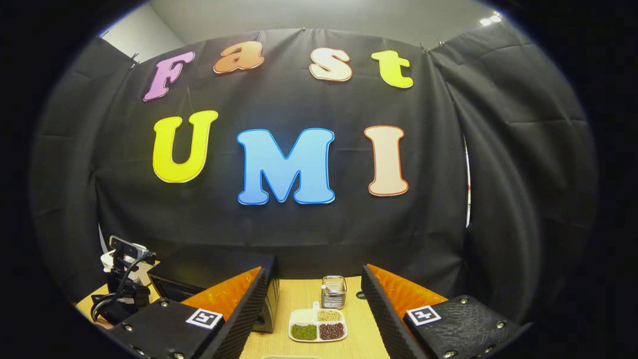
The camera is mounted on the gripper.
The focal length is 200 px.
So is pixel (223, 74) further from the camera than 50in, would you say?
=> No
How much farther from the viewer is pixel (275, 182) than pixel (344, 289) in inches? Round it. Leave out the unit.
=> 6
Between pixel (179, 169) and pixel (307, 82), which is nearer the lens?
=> pixel (179, 169)
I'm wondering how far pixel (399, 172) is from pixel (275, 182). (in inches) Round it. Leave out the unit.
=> 20
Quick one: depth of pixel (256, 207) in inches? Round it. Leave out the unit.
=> 27
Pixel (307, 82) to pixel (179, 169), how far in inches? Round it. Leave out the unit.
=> 27
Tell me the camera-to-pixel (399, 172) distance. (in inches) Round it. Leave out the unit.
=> 30
